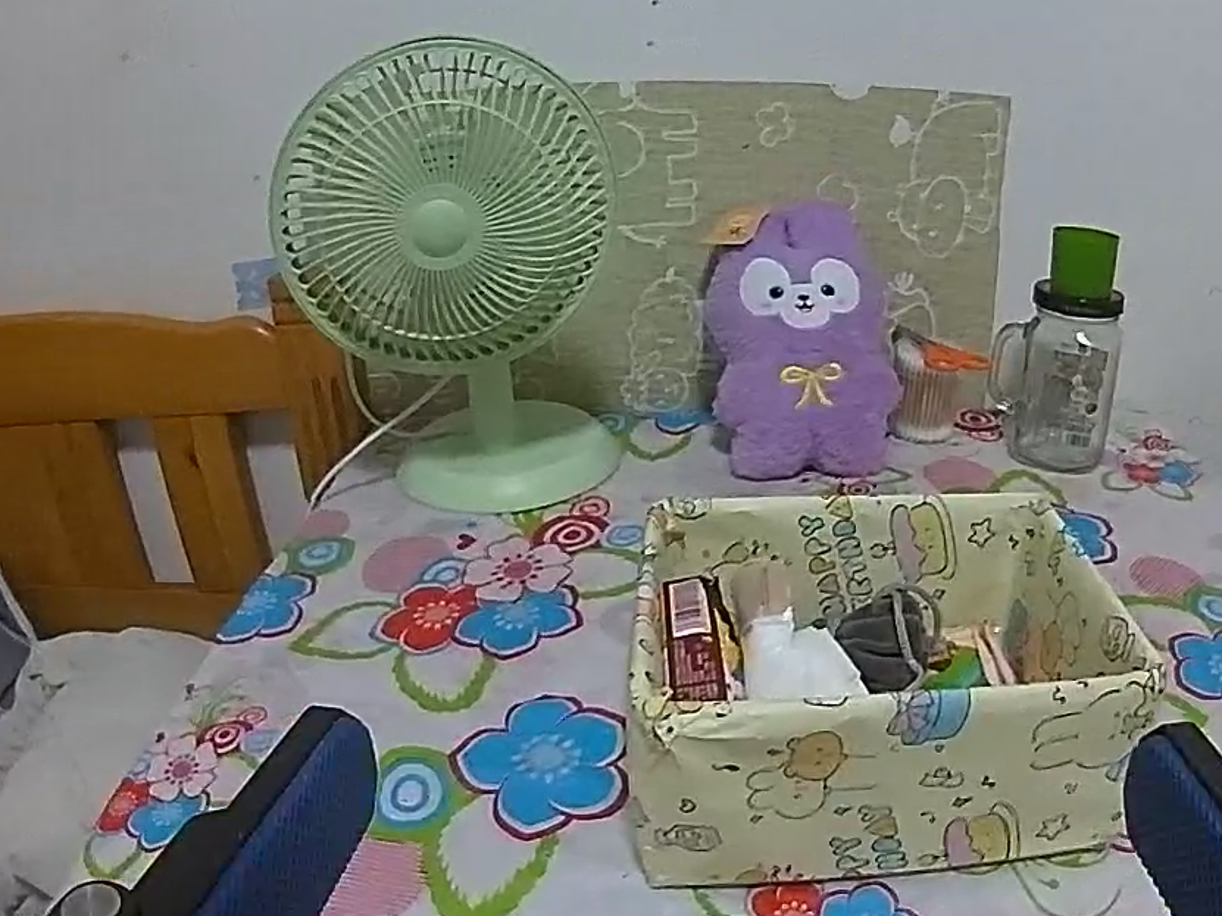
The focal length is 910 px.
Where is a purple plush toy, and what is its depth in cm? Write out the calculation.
Location: (796, 302)
Edge pixels: (721, 350), (886, 334)
Size in pixels = sqrt((886 - 721)^2 + (350 - 334)^2) = 166 px
Actual size: about 12.6 cm
Distance = focal length * actual size / size in pixels = 910 * 12.6 / 166 = 69.1 cm
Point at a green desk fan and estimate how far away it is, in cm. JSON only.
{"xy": [444, 175], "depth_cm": 49.0}
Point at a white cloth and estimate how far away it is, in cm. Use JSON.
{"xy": [93, 693], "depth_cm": 52.6}
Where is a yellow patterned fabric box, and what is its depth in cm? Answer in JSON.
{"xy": [927, 779], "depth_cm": 30.7}
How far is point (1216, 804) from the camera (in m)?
0.085
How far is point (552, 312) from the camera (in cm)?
56.1
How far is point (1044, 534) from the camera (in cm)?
41.6
